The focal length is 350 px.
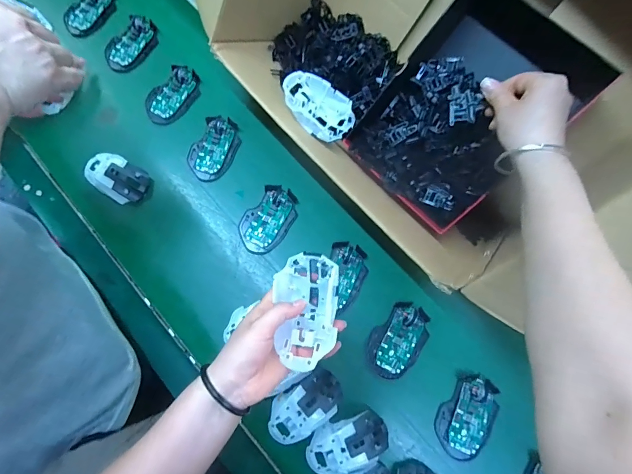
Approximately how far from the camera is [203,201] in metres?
0.582

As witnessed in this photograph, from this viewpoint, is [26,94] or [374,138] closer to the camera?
[26,94]

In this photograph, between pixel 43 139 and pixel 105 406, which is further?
pixel 43 139

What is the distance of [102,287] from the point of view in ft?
1.725

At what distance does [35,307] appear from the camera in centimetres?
33.4

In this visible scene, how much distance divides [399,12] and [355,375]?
1.835 ft

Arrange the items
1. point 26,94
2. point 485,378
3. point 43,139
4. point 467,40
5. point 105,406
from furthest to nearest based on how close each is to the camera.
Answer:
point 43,139 > point 485,378 > point 467,40 > point 105,406 > point 26,94

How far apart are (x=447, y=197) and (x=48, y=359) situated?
1.645 ft

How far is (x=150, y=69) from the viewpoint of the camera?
2.141 feet

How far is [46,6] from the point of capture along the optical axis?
0.662 m

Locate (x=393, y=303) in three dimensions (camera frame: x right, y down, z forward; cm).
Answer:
(12.1, 10.4, 55.3)

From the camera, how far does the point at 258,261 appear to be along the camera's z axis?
559 millimetres

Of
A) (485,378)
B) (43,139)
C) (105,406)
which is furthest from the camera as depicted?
(43,139)

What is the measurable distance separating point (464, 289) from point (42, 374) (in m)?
0.467

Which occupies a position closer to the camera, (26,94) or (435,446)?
(26,94)

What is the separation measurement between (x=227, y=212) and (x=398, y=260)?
294 millimetres

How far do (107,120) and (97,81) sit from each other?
79 millimetres

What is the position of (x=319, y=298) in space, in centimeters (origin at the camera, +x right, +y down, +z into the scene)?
(0.3, 6.6, 38.1)

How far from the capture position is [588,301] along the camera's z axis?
0.266 meters

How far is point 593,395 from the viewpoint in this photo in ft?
0.795

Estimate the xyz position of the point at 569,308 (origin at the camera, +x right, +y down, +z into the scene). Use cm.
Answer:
(19.0, 5.4, 27.2)

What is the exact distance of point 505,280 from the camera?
396 mm

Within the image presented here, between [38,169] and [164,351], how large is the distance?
386 millimetres
